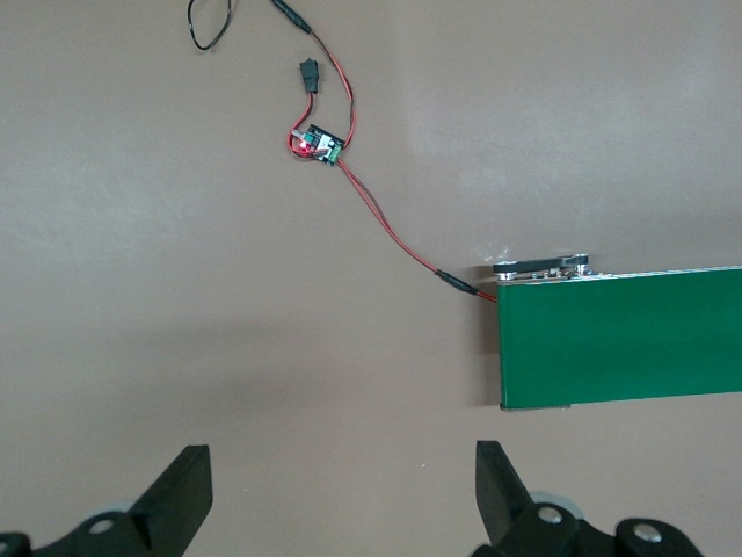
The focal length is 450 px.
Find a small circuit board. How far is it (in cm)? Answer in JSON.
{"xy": [326, 145], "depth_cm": 55.9}
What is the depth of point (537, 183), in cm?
57.0
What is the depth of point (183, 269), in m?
0.59
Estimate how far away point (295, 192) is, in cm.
57.5
